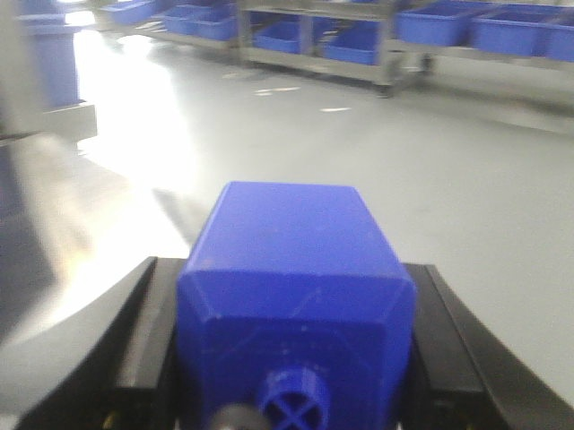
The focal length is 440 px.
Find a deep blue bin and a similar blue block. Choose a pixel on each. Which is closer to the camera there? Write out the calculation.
Deep blue bin: pixel (515, 30), depth ~ 226.9 cm
Similar blue block: pixel (296, 291), depth ~ 8.0 cm
Compare the depths: 8.0 < 226.9
Closer to the camera: similar blue block
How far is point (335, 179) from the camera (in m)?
2.10
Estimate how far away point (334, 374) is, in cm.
7.9
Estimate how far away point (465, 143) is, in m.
2.32
